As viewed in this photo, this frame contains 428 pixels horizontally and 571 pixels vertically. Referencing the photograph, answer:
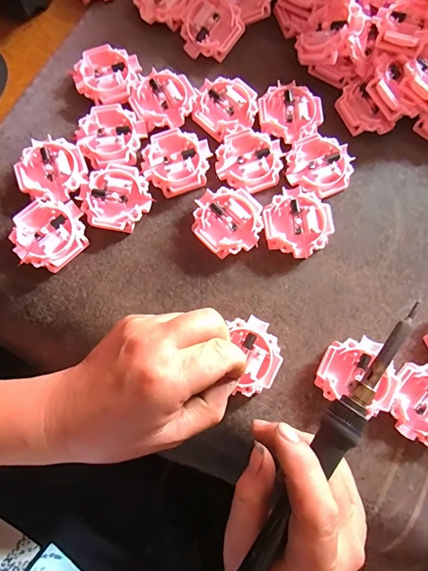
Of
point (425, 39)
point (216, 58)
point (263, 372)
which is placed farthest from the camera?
point (216, 58)

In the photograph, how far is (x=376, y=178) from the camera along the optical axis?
0.988 feet

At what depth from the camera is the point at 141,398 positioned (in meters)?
0.191

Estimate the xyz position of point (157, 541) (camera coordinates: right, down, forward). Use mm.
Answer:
(-48, 217, 302)

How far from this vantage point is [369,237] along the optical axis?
28.9cm

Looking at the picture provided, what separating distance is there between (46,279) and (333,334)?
223 millimetres

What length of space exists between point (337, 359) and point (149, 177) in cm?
20.0

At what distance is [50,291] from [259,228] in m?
0.167

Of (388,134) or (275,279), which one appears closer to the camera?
(275,279)

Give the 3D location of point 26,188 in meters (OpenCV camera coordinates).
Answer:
(-0.146, -0.075, 0.276)

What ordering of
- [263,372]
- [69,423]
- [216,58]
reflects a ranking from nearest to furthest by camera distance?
1. [69,423]
2. [263,372]
3. [216,58]

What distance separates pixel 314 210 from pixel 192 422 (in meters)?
0.179

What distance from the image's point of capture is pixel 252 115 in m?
0.297

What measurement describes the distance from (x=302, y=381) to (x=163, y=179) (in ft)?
0.615

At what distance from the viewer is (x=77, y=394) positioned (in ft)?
0.694

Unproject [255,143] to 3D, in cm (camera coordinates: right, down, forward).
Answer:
(3.4, -11.6, 29.0)

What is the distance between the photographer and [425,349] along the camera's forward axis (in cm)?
27.0

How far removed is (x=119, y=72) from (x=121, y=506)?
37.2 cm

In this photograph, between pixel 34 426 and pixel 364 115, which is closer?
pixel 34 426

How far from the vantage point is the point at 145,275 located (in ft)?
0.909

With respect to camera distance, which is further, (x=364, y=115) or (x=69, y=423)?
(x=364, y=115)

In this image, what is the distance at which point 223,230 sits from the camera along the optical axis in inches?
10.81

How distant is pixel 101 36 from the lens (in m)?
0.322
